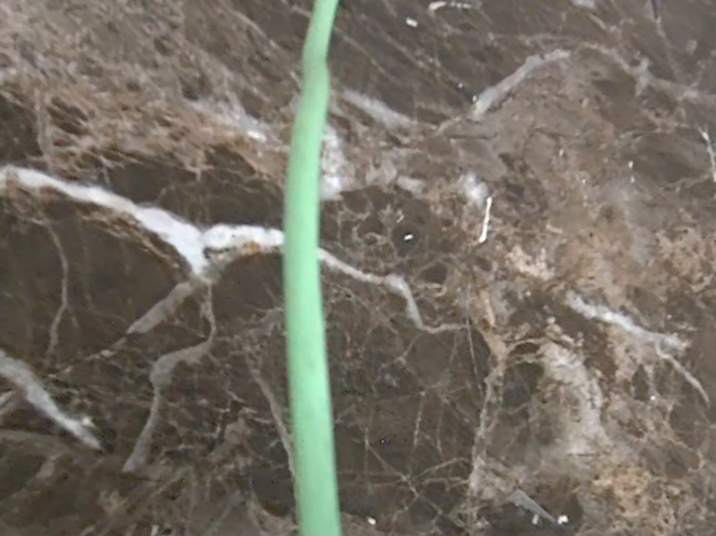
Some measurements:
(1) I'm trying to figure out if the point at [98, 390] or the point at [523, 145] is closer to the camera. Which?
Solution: the point at [98, 390]
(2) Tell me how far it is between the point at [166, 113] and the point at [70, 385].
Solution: ~6.2 centimetres
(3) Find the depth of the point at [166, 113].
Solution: ~17.1 centimetres
